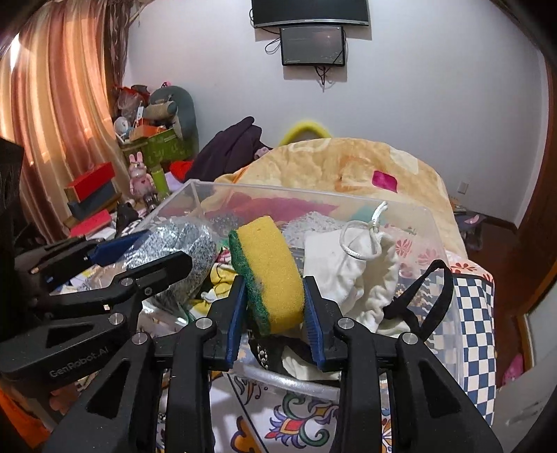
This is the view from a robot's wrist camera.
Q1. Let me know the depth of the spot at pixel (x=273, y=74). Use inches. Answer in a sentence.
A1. The z-distance from the camera to the spot at pixel (x=273, y=74) is 45.7 in.

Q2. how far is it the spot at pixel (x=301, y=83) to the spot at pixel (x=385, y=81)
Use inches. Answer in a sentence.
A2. Taking depth into account, the spot at pixel (x=301, y=83) and the spot at pixel (x=385, y=81) are 21.7 in apart.

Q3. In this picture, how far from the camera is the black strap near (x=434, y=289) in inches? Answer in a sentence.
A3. In camera coordinates, the black strap near (x=434, y=289) has a depth of 6.8 in.

